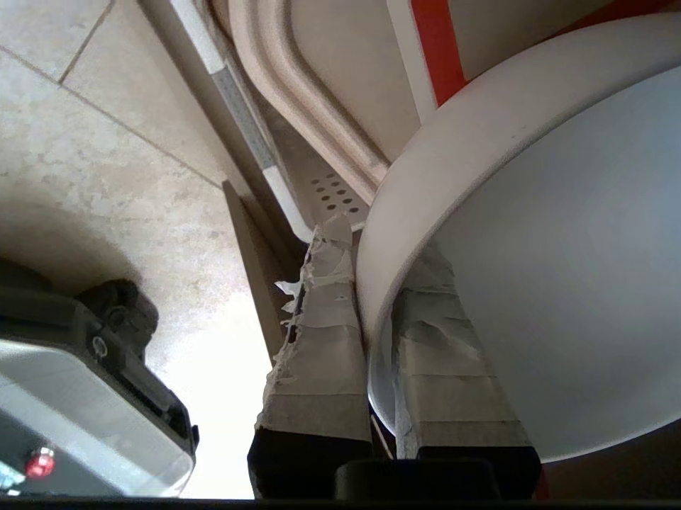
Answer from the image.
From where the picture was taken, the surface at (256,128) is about 32 cm away.
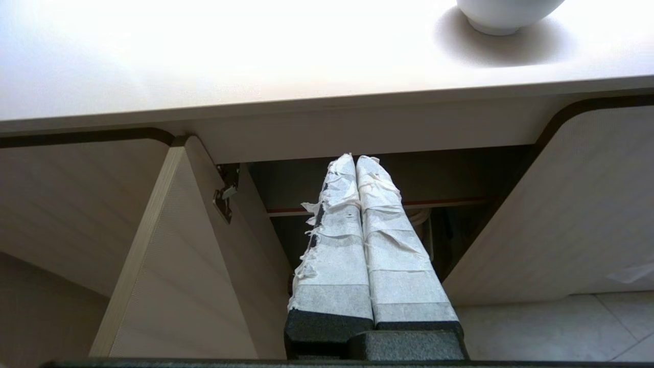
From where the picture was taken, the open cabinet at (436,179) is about 74 cm away.
